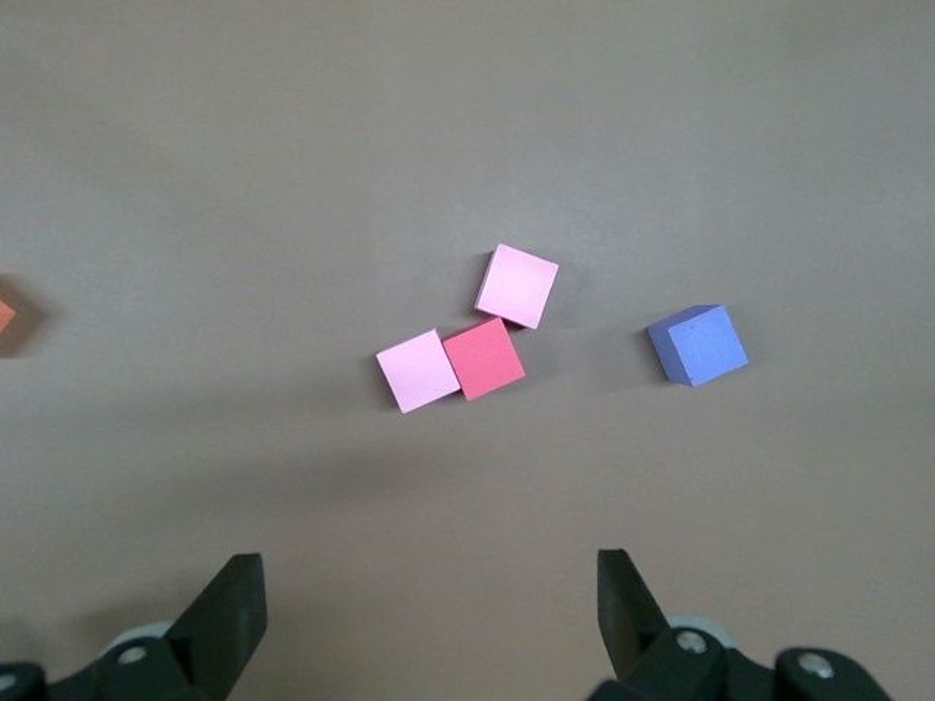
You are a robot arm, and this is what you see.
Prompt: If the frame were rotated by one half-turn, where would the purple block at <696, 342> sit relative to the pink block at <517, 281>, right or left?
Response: left

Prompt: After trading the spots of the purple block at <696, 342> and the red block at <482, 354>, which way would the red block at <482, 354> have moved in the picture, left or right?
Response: right

